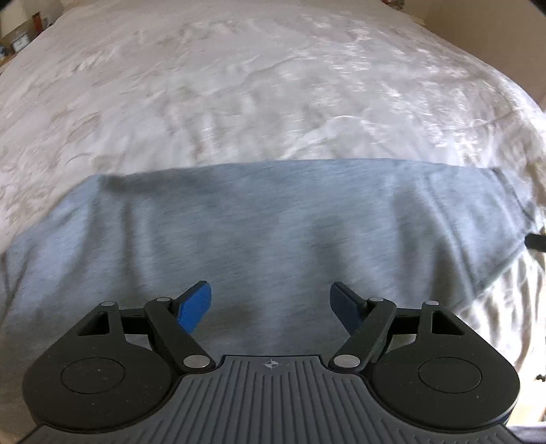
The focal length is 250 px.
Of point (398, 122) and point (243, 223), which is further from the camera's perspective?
point (398, 122)

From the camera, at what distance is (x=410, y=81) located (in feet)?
1.261

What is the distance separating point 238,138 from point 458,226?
0.253 meters

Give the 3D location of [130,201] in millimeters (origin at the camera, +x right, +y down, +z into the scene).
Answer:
(-123, -19, 196)

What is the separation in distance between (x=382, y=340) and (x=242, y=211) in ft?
0.489

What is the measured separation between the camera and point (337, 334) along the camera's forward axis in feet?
0.534

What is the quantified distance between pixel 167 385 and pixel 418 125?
0.397 m

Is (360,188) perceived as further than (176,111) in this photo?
No

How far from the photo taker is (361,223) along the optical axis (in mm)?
208

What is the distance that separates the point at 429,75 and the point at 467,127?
172 mm

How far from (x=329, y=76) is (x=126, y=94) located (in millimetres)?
303

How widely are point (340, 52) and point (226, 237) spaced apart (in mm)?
446

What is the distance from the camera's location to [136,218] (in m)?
0.190

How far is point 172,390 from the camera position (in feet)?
0.158

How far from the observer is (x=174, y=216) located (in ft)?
0.639

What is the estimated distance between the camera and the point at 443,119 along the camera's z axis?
0.337m

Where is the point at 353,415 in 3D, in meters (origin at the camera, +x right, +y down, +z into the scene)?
(0.017, 0.041, 0.040)

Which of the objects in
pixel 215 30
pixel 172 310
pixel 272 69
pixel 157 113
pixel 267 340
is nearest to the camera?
pixel 172 310

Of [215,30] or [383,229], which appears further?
[215,30]

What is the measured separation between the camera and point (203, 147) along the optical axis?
0.793 ft

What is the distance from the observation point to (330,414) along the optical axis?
0.135ft

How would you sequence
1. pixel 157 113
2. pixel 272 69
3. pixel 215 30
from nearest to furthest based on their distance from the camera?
pixel 157 113
pixel 272 69
pixel 215 30

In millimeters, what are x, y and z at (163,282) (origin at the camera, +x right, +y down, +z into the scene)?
(-80, 44, 170)
